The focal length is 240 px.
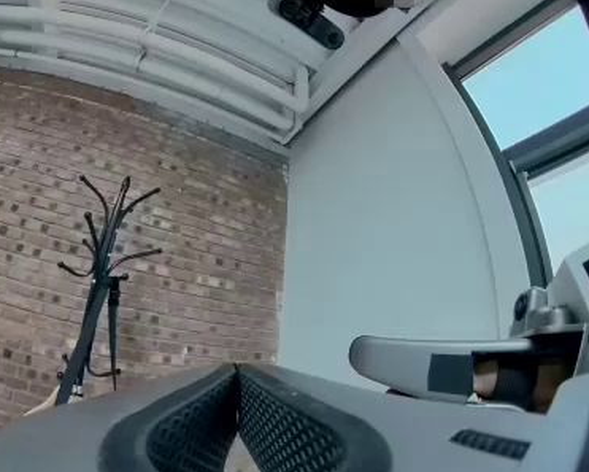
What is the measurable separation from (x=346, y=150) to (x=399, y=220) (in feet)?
1.860

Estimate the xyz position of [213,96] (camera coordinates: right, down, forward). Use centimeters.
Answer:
(-42.6, -81.1, 121.1)

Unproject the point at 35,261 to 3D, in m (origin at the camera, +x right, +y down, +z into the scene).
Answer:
(-1.067, 0.096, 0.632)

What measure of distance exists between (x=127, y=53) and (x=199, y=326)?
150.2 cm

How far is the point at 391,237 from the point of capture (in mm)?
1020

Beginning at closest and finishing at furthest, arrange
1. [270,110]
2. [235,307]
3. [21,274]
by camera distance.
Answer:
[21,274] → [235,307] → [270,110]

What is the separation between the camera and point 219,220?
1.279m

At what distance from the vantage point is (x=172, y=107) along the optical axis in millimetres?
1307

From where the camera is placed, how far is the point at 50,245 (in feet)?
2.263

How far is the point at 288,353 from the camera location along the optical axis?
121.0 cm

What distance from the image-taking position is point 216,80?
3.888 feet

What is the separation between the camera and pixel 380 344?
0.122 m

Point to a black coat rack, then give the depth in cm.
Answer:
(102,285), 56.9 cm

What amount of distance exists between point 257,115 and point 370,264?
1054mm

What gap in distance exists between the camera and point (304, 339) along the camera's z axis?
1175 millimetres

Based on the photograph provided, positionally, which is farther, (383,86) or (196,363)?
(383,86)

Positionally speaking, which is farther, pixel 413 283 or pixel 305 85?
pixel 305 85

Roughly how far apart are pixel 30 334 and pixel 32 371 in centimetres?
15.6
